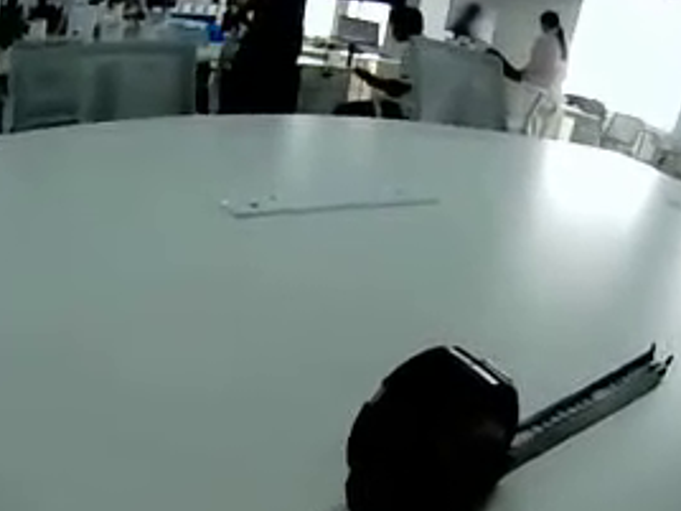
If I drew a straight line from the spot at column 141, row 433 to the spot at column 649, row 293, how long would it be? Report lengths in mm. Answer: approximately 573 millimetres
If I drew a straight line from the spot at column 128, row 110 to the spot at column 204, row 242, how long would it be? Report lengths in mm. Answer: approximately 856 millimetres
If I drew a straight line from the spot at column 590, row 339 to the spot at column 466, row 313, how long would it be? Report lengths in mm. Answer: approximately 119 millimetres
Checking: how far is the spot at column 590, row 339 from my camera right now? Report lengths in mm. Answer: approximately 444 millimetres
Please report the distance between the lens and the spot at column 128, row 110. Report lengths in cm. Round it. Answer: approximately 121 centimetres
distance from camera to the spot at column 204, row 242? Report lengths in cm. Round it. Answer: approximately 52 centimetres
